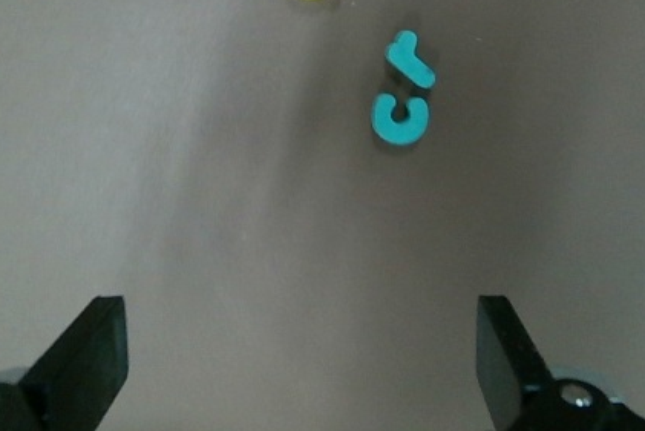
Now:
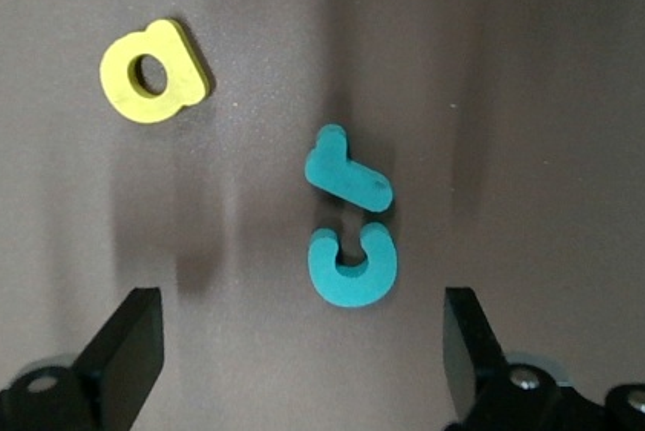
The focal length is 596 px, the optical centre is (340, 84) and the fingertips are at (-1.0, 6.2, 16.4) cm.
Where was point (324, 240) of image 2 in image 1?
[387, 97]
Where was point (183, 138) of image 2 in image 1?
[317, 14]
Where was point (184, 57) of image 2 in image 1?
out of view
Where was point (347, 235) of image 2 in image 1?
[399, 99]
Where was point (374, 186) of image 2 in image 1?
[425, 72]
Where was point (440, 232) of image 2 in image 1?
[456, 112]
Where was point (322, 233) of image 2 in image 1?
[386, 94]
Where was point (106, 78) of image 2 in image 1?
out of view
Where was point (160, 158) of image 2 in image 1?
[300, 22]
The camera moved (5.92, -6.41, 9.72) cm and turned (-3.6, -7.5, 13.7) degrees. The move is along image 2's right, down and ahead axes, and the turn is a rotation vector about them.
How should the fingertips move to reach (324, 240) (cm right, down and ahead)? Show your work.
Match in image 1: (387, 97)
Lens distortion: small
Corrected for the turn = (387, 97) rotated by (3.6, 7.5, -13.7) degrees = (463, 39)
Shift in y = 39 − 240 = -201 px
Pixels from centre = 39 − 84 = -45 px
Depth = (focal length × move down − pixels from centre × move ahead) / shift = (596 × (-6.41) − (-45) × 9.72) / (-201) = (-3820.36 − (-437.4)) / (-201) = -3382.96 / (-201) = 16.8 cm
Right of the camera = (x − centre x) × depth / focal length = (324 − 340) × 16.8 / 596 = -0.5 cm
Down from the camera = (y − centre y) × depth / focal length = (240 − 84) × 16.8 / 596 = 4.4 cm
Offset = (right, down, depth) − fingertips = (-0.5, 4.4, 16.8) − (-1.0, 6.2, 16.4) = (0.5, -1.8, 0.4) cm
Between the fingers? maybe
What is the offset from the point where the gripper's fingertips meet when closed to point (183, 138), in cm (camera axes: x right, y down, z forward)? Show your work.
Match in image 1: (317, 14)
Lens distortion: small
Corrected for the turn = (317, 14) rotated by (3.6, 7.5, -13.7) degrees = (374, -26)
Shift in x = 374 − 183 = 191 px
Pixels from centre = 374 − 340 = 34 px
Depth = (focal length × move right − pixels from centre × move ahead) / shift = (596 × 5.92 − 34 × 9.72) / 191 = (3528.32 − 330.48) / 191 = 3197.84 / 191 = 16.7 cm
Right of the camera = (x − centre x) × depth / focal length = (183 − 340) × 16.7 / 596 = -4.4 cm
Down from the camera = (y − centre y) × depth / focal length = (138 − 84) × 16.7 / 596 = 1.5 cm
Offset = (right, down, depth) − fingertips = (-4.4, 1.5, 16.7) − (-1.0, 6.2, 16.4) = (-3.4, -4.7, 0.3) cm
Between the fingers? no
